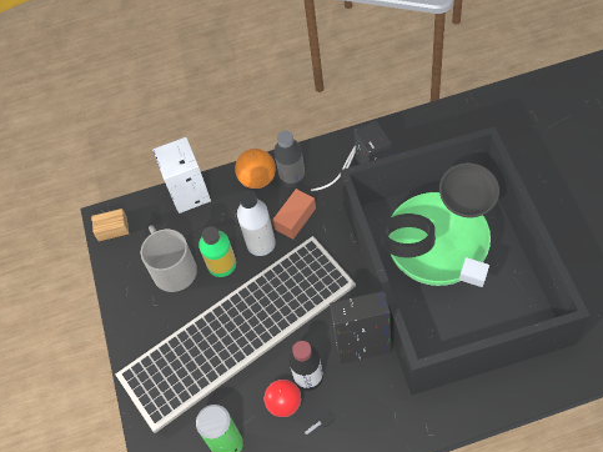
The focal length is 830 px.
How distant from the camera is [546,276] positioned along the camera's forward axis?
1.437 m

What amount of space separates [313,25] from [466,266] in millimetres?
1251

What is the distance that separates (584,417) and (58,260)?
1.536 meters

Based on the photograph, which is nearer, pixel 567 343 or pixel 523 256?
pixel 567 343

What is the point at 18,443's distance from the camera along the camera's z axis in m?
2.212

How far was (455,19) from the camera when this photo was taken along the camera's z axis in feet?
9.120

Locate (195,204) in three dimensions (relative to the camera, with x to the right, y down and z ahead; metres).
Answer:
(-0.207, -0.043, 1.633)

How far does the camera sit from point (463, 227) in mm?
1535

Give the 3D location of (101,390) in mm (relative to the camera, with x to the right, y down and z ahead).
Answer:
(-536, 441, 2263)

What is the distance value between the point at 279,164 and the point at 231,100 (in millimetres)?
1190

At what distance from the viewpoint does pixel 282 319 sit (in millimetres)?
1488

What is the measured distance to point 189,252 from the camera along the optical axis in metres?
1.512

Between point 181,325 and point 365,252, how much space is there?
1.172ft

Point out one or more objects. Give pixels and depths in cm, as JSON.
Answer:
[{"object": "bottle", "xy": [306, 366], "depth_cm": 135.0}, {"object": "bowl", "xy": [448, 245], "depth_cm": 153.7}, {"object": "block", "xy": [294, 214], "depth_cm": 156.8}]

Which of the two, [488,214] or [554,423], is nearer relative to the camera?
[488,214]

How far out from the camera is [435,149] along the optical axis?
151.2cm

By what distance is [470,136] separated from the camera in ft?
4.982
